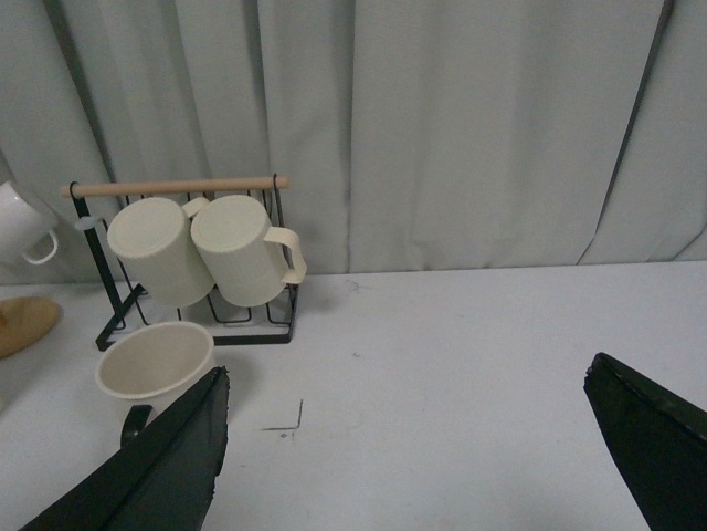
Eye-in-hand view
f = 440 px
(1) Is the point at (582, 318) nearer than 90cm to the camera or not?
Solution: Yes.
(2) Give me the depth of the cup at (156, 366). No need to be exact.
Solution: 41cm.
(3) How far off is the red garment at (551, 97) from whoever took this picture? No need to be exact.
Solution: Not in the image.
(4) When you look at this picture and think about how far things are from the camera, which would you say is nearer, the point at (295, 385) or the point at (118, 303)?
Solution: The point at (295, 385).
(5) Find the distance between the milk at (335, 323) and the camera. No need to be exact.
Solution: Not in frame.
